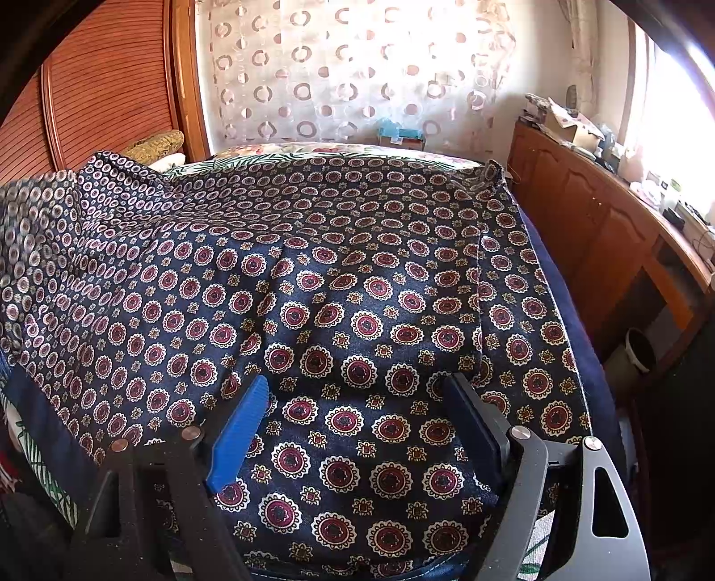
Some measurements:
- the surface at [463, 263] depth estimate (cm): 18
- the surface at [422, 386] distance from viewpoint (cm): 13
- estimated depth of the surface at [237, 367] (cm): 14
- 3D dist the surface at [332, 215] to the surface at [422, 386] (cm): 16
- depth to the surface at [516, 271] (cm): 16
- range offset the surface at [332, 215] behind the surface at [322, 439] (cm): 11
